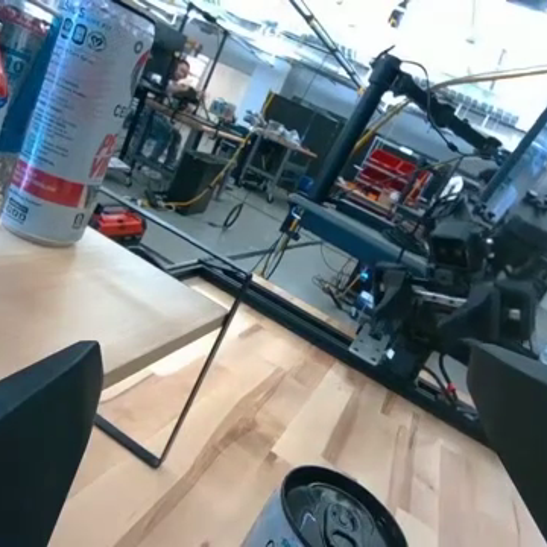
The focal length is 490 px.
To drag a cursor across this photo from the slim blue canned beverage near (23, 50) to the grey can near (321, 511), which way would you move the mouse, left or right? right
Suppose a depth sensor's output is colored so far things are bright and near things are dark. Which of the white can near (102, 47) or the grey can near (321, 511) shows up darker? the grey can
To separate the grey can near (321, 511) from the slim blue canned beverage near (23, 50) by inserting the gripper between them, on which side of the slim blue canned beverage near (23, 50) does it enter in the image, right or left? right
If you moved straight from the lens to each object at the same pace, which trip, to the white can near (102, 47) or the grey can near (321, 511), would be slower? the white can
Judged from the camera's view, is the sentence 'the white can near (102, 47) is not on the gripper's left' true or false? false
